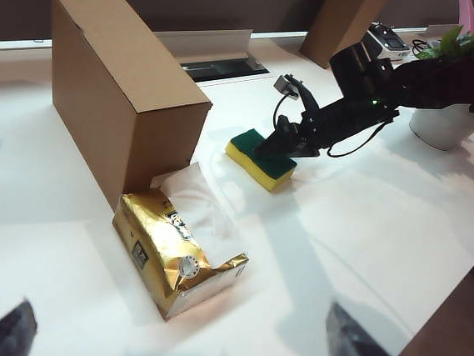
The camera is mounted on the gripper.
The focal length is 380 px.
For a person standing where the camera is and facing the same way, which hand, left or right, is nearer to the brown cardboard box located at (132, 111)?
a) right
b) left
b) left
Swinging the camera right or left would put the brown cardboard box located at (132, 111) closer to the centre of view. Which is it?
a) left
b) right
a) left
